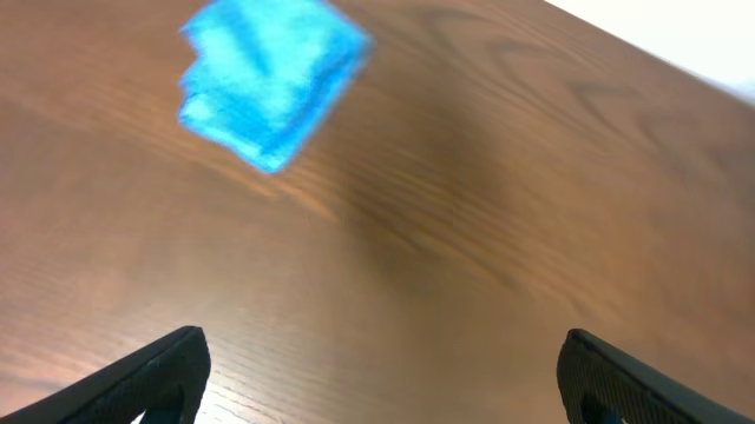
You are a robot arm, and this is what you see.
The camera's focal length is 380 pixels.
(1) From the fingertips, how far forward (along the gripper axis) is the cloth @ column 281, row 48?
Solution: I'd say 28.2 cm.
(2) For the next grasp on the cloth, shift left or shift right?
Solution: I'd say left.
